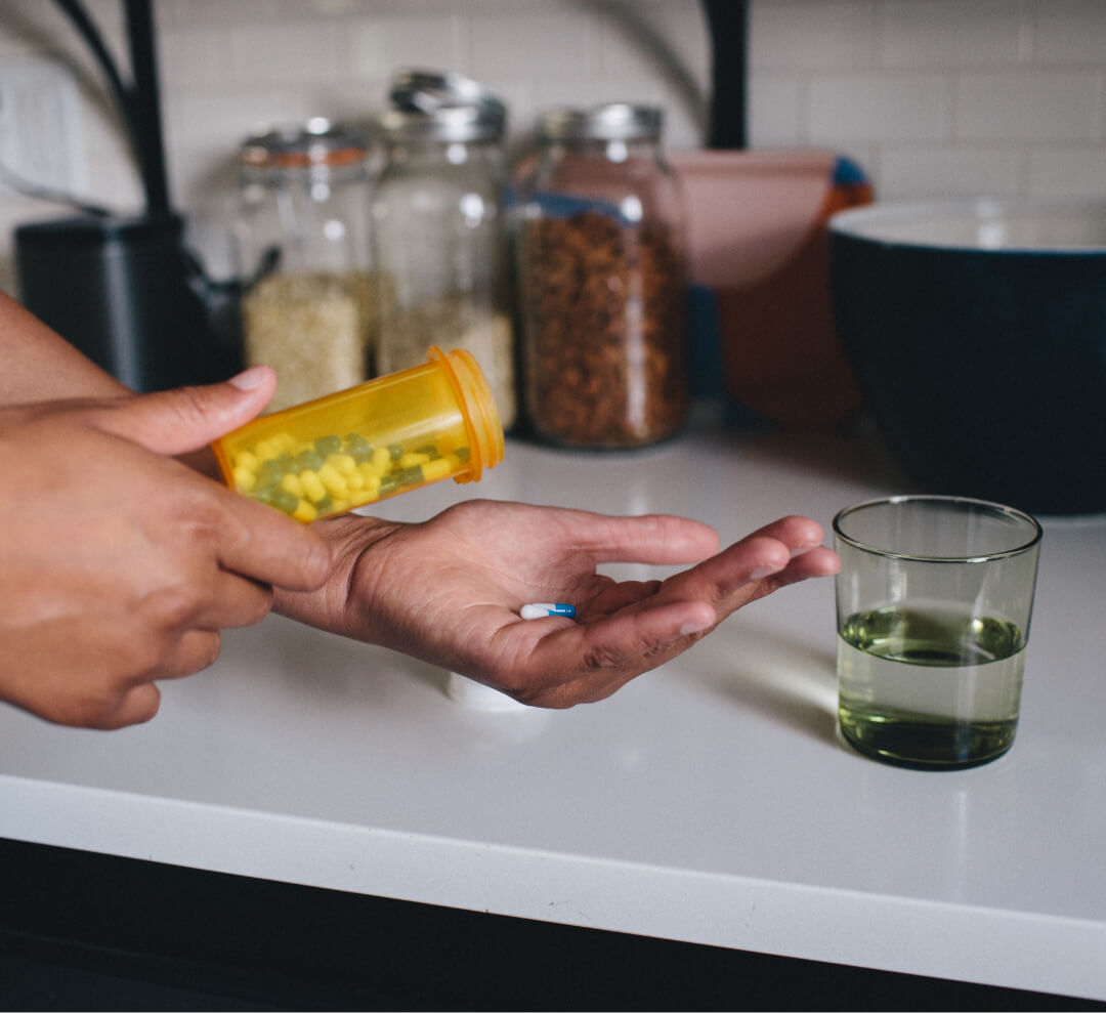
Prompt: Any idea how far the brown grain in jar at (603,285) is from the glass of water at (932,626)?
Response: 31.0 cm

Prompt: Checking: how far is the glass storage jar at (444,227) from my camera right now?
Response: 90.0 cm

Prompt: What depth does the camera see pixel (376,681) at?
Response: 63.8 cm

